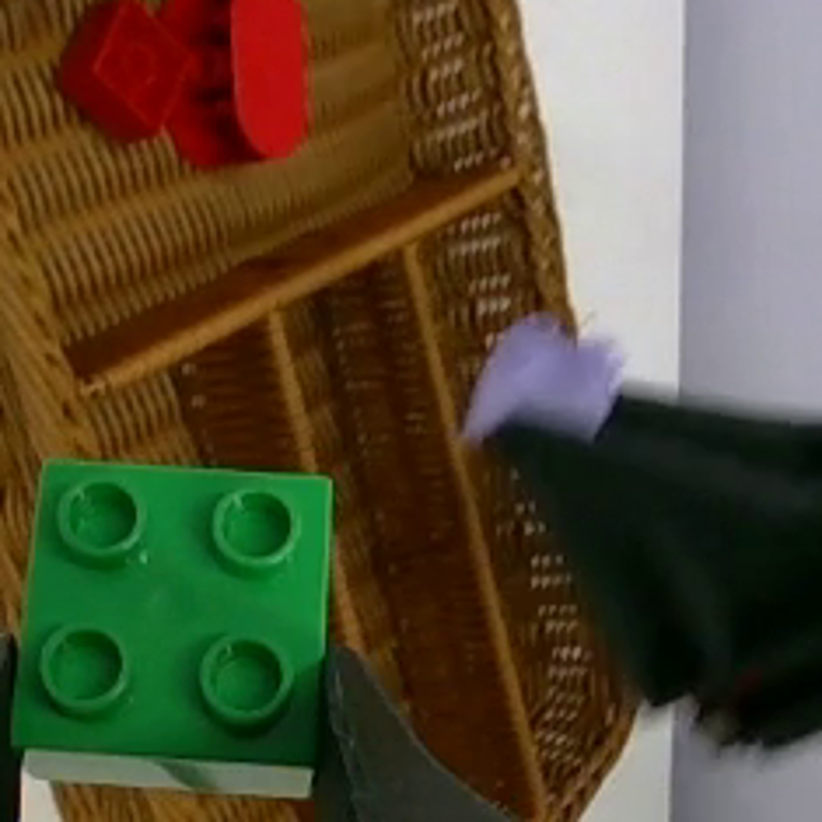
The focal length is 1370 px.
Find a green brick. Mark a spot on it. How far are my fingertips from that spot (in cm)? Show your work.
Where the fingertips would meet: pixel (171, 664), depth ≈ 14.9 cm
Green brick: pixel (176, 624), depth ≈ 14.4 cm
Forward = object depth − fingertip depth = 14.4 − 14.9 = -0.5 cm
Right of the fingertips ≈ 0.1 cm
Down from the fingertips ≈ -0.5 cm
Distance = √(forward² + right² + down²) = √((-0.5)² + 0.1² + (-0.5)²) = 0.7 cm
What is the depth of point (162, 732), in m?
0.140
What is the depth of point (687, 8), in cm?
84.7
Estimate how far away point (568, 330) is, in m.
0.582
